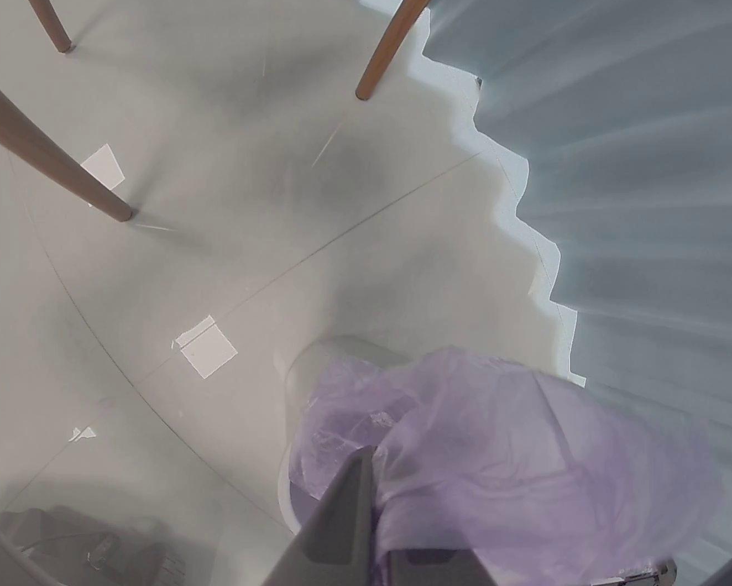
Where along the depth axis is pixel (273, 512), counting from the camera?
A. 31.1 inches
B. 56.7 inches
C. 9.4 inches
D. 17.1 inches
D
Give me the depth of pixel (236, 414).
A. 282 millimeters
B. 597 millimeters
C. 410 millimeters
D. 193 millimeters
C
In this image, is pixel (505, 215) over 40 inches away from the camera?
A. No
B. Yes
A
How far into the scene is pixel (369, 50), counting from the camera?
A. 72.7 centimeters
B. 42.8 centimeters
B
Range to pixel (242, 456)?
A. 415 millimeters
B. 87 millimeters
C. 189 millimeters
A
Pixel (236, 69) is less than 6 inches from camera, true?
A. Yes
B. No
B
